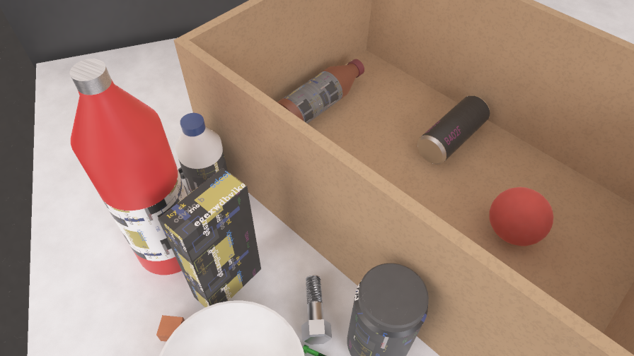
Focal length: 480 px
Camera distance of the jar located at (387, 311)? Reply in plain English.
Answer: The camera is 45.5 centimetres from the jar located at (387, 311).
Guess how far the spot at pixel (79, 277) is from the lens. Reply in plain English.
Answer: I'd say 63.0 centimetres.
Ranking the bottle located at (199, 150) and the box located at (214, 238) by distance from the camera, which comes out farther? Reply in plain English.
Answer: The bottle is deeper.
How far is the spot at pixel (550, 233) from me, looking through this camera? Reply in plain English.
Answer: Estimated at 68.0 centimetres.
In this picture, how far from the camera is the spot at pixel (284, 55)? Reply in plain English.
Answer: Approximately 74.7 centimetres.
how about the spot at pixel (272, 258), is it farther than 90 centimetres from the camera
Answer: no
Can you estimate how far the spot at pixel (284, 55) is from the box located at (214, 238)? Reply in plain English.
Answer: The distance is about 36.2 centimetres.
